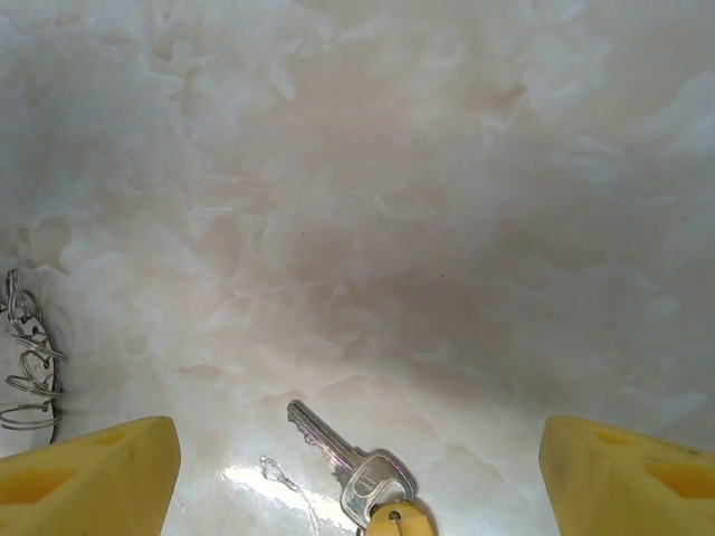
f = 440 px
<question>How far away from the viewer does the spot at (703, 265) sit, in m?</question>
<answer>0.121</answer>
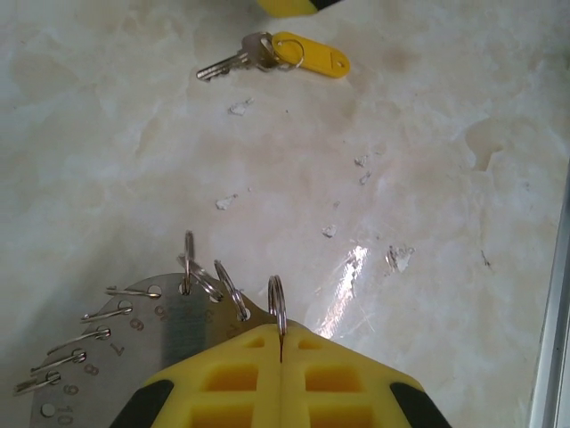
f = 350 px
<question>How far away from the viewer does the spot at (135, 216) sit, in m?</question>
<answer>0.150</answer>
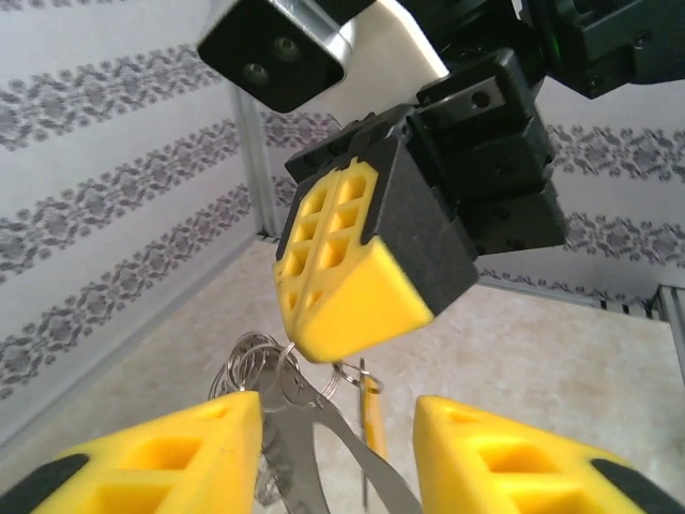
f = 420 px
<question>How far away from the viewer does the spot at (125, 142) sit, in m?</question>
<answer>0.613</answer>
